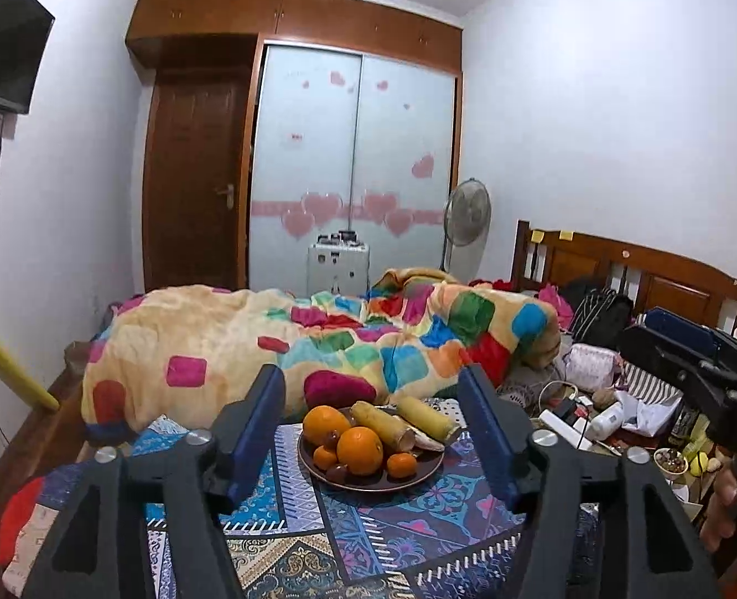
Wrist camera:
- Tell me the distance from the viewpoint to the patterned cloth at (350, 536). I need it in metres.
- about 0.295 metres
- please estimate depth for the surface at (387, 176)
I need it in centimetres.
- about 226.5 centimetres
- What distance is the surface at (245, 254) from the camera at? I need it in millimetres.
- about 2121 millimetres
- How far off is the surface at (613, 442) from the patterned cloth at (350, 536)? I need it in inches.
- about 30.4 inches
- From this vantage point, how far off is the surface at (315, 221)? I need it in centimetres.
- about 221.9 centimetres
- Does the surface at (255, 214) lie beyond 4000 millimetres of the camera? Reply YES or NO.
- NO
